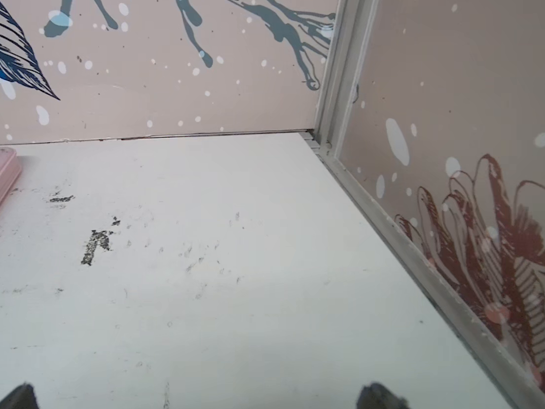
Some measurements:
Estimate the camera's range to the spot at pixel (381,376). Somewhere near 24.6 cm.
Is the camera closer to the spot at pixel (377,395) than to the spot at pixel (86,317)? True or false? true
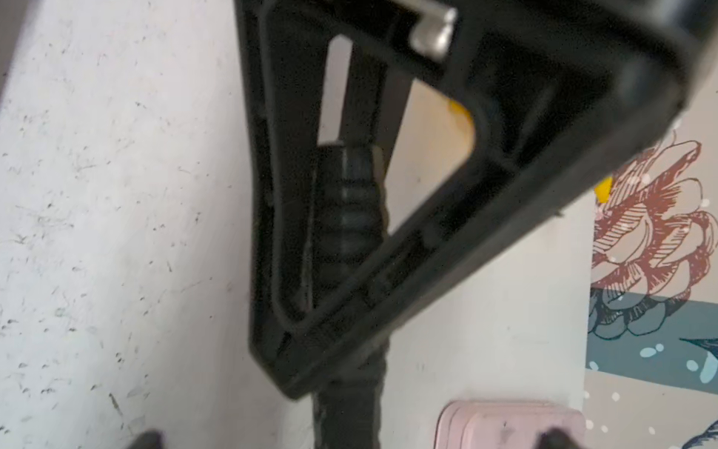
Estimate the camera's range to the spot at pixel (553,293). Somewhere near 50.6 cm.
Is the camera closer to the spot at pixel (410,311) than to the spot at pixel (42,354)? True or false? true
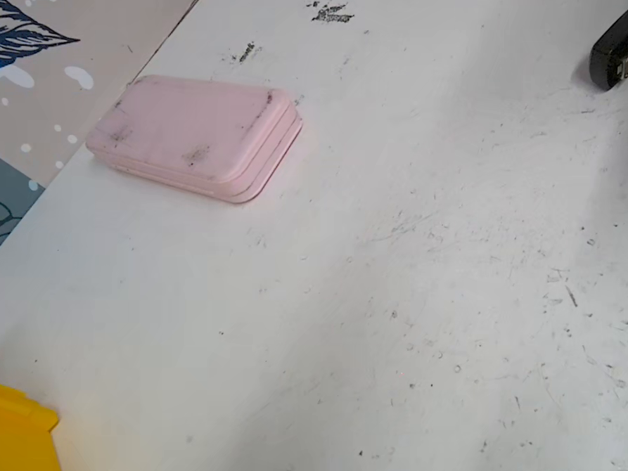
Estimate the camera's range to the spot at pixel (442,330). Somewhere near 24.3 cm.
Is the camera closer to the spot at pixel (423,221) than to the spot at pixel (63,285)? True or false? true
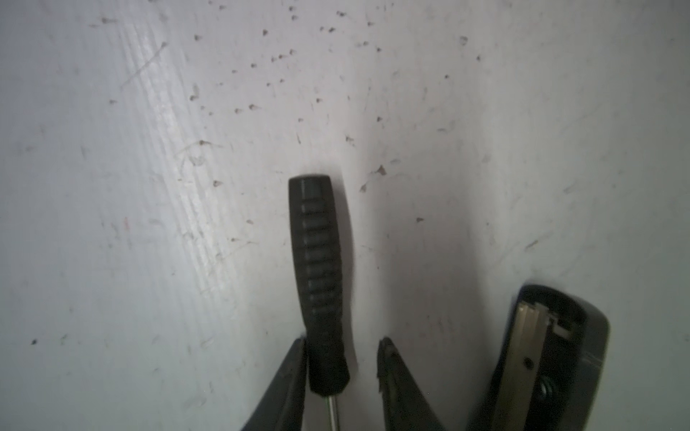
Estimate the camera's range to the spot at pixel (404,321). Somewhere near 10.4 cm.
Is the camera closer to the spot at pixel (438,193) than to the spot at pixel (195,50)? True or false? false
